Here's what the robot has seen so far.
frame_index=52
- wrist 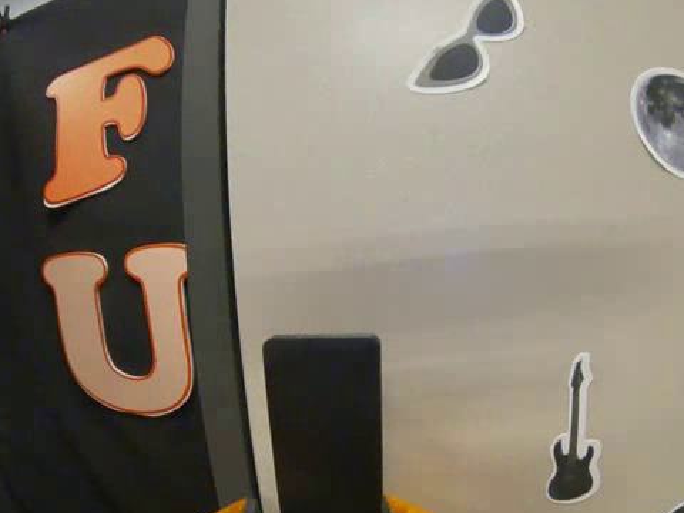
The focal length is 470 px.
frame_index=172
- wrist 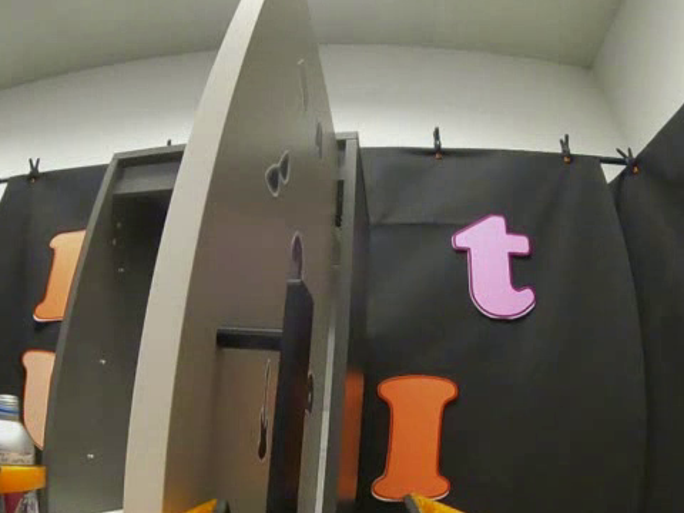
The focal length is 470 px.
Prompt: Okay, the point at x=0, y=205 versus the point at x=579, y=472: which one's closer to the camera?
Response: The point at x=579, y=472 is closer.

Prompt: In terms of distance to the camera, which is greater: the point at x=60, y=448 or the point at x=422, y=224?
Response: The point at x=422, y=224, by depth.

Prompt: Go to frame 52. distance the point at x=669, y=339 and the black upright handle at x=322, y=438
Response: Roughly 0.131 m in a straight line.

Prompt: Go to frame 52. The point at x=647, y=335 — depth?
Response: Depth: 0.137 m.

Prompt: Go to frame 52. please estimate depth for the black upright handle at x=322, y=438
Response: Maybe 0.121 m.

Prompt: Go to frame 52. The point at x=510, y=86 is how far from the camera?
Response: Roughly 0.147 m from the viewpoint.

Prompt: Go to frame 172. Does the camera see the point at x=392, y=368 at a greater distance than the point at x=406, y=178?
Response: no

